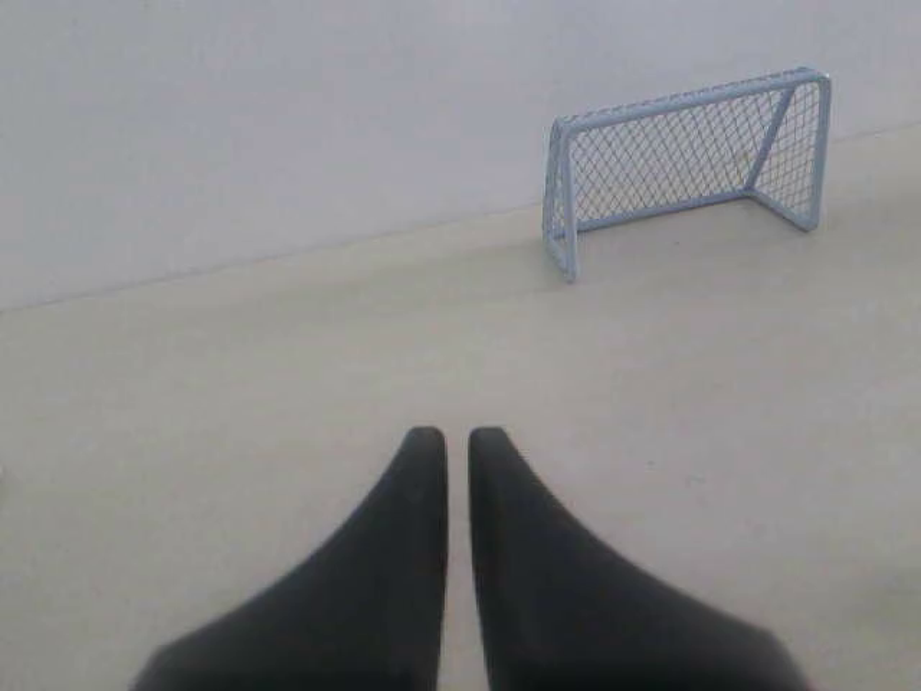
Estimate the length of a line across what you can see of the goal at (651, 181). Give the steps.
True span ≈ 22.1 cm
Endpoints: (543, 204), (827, 144)
Span in pixels = √((827 - 543)² + (204 - 144)²) = 290 px
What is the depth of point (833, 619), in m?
0.288
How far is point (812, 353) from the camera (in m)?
0.435
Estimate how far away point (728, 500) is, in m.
0.349
